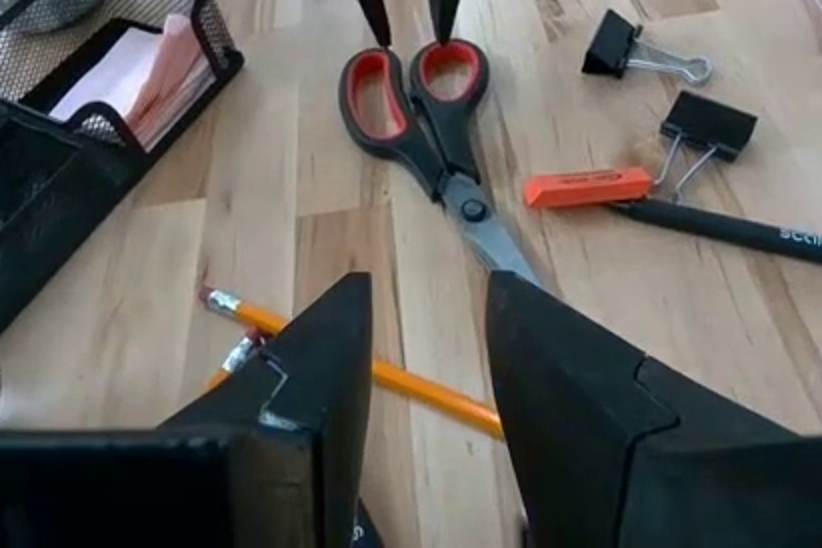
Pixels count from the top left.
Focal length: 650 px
Q: Scanning the photo from the right edge inward, does the yellow pencil near x=431, y=393 show up earlier than the orange eraser near x=589, y=189?
A: No
Q: Reading the image from its right edge, does the orange eraser near x=589, y=189 come later than the black pen near x=821, y=245?
A: Yes
Q: If a robot told to pick up whichever of the yellow pencil near x=431, y=393 or the black pen near x=821, y=245 is on the right grabbed the wrong one, which did it grab?
A: The yellow pencil
